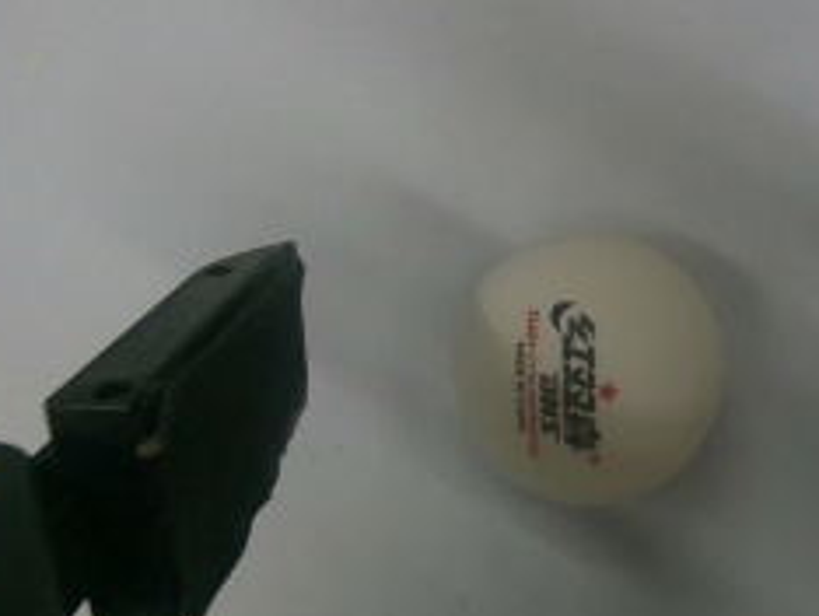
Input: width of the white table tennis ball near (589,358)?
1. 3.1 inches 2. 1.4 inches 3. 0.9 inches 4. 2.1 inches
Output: 2. 1.4 inches
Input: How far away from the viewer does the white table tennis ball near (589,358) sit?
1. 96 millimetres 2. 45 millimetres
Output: 1. 96 millimetres
